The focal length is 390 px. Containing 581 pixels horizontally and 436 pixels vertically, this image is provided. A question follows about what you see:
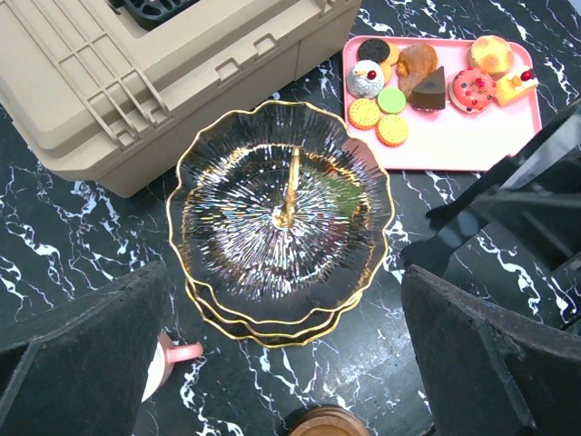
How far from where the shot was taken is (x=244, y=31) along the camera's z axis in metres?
0.398

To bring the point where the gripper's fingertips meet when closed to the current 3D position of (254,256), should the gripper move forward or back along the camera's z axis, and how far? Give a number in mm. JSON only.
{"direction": "forward", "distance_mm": 142}

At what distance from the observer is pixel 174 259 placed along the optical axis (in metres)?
0.536

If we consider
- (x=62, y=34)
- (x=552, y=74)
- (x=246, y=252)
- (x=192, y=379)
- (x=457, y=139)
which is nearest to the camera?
(x=246, y=252)

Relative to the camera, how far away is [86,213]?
0.542 meters

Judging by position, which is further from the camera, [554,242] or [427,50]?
[427,50]

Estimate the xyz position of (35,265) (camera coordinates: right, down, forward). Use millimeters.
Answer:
(-342, 64, 522)

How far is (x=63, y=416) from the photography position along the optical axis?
80 mm

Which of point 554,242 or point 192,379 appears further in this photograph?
point 192,379

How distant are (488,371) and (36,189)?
613mm

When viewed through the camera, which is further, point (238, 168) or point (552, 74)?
point (552, 74)

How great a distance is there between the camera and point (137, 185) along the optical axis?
0.522 metres

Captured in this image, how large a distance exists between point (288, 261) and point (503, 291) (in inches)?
16.09

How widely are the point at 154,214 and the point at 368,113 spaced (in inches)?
13.52

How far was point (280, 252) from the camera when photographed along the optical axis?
0.964 ft

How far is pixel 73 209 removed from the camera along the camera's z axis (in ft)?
1.777

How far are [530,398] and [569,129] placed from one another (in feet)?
0.880

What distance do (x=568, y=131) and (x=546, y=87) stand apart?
1.474 ft

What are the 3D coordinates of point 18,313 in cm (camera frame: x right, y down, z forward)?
(-35.7, 12.6, 50.7)

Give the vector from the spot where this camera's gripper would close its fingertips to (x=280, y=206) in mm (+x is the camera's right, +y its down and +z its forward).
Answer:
(-5, -28, 151)

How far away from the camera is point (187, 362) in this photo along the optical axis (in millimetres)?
509

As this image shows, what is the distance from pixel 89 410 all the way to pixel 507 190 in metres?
0.326

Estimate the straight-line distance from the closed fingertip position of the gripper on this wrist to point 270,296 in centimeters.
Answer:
14.2

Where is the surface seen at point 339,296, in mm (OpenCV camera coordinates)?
(37, 58, 289)

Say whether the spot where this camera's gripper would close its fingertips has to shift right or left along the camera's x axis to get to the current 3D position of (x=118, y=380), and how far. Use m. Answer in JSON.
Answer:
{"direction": "left", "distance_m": 0.044}

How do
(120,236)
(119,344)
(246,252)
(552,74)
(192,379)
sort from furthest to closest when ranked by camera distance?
(552,74), (120,236), (192,379), (246,252), (119,344)

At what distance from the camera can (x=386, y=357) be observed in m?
0.526
